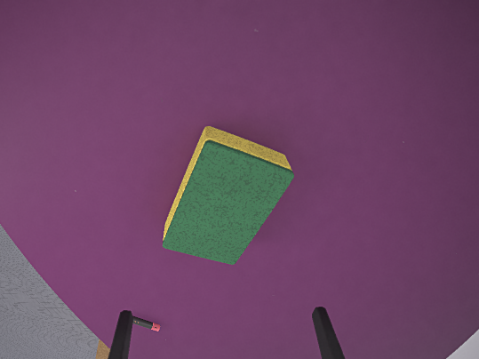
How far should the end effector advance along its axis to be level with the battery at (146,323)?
0.144 meters.
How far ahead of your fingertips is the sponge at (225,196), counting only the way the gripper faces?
0.111 meters.
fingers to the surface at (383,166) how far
0.211 meters.
